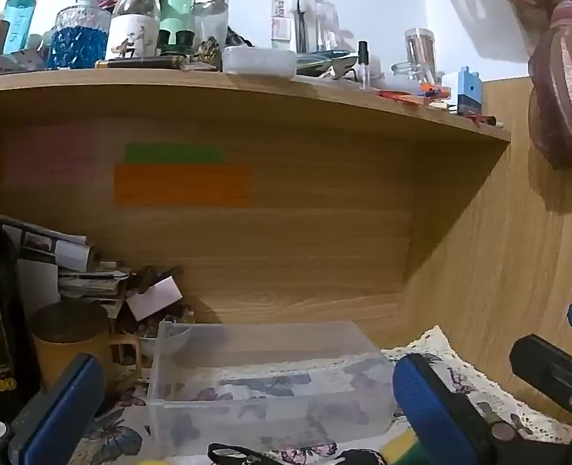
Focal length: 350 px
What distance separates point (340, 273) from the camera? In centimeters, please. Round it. 61 cm
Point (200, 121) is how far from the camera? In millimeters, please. 481 mm
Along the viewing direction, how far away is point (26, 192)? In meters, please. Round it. 0.41 m
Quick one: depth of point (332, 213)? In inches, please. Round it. 23 in
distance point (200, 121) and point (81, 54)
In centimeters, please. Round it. 23 cm
